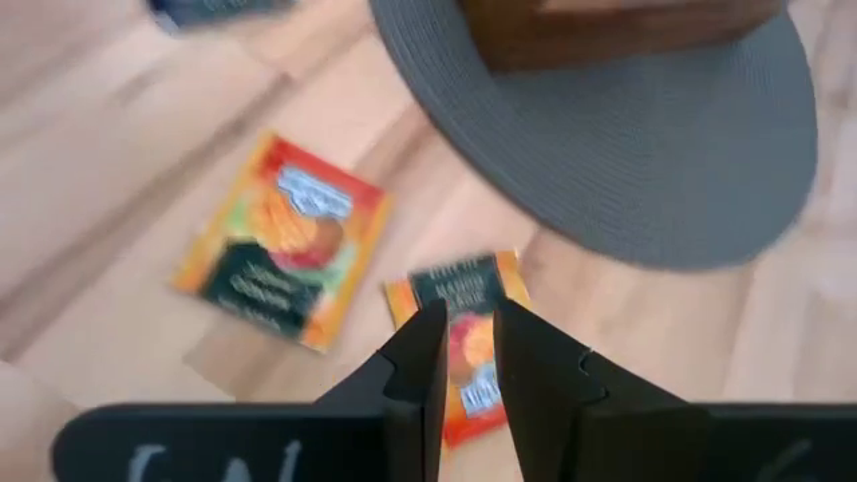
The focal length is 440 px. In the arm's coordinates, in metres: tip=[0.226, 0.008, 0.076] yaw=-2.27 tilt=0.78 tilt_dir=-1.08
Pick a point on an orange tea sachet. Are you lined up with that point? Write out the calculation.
Orange tea sachet: pixel (462, 351)
Spot straight below the gripper: (387, 356)
Offset right in the picture ~ 0.033 m
Offset up in the picture ~ 0.003 m
Picture right, in the arm's axes = (cos(yaw), sin(yaw)) = (cos(-2.27), sin(-2.27)) = (-0.644, -0.765)
Picture up, in the arm's axes = (-sin(yaw), cos(yaw)) = (0.765, -0.644)
Move = offset right * picture right + offset up * picture up = 0.033 * (-0.644, -0.765) + 0.003 * (0.765, -0.644) = (-0.019, -0.027) m
New position = tip + move = (0.226, 0.008) + (-0.019, -0.027) = (0.207, -0.019) m
Distance to move = sqrt((-0.019)**2 + (-0.027)**2) = 0.033 m
Lined up (within 0.02 m)? 0.033 >= 0.02, so no
